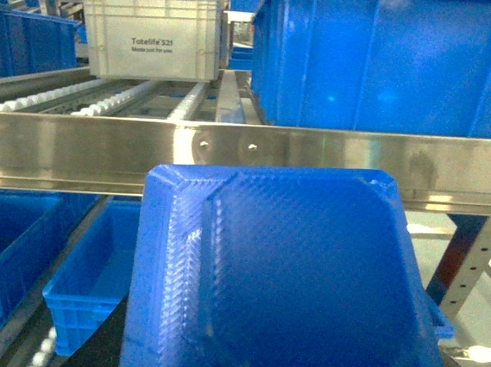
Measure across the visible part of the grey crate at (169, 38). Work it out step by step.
Real span ≈ 36.5 cm
Opposite edges: (86, 37), (219, 39)
Apparent span = √((219 - 86)² + (39 - 37)²) = 133 px
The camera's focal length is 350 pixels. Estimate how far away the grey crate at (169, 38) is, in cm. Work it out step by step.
Distance from the camera = focal length · real span / apparent span = 350 · 36.5 / 133 = 96.1 cm
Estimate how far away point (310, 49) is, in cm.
37.4
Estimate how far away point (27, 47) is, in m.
0.938
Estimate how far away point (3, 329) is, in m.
0.774
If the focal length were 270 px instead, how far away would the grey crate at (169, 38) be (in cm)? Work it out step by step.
Distance from the camera = focal length · real span / apparent span = 270 · 36.5 / 133 = 74.1 cm
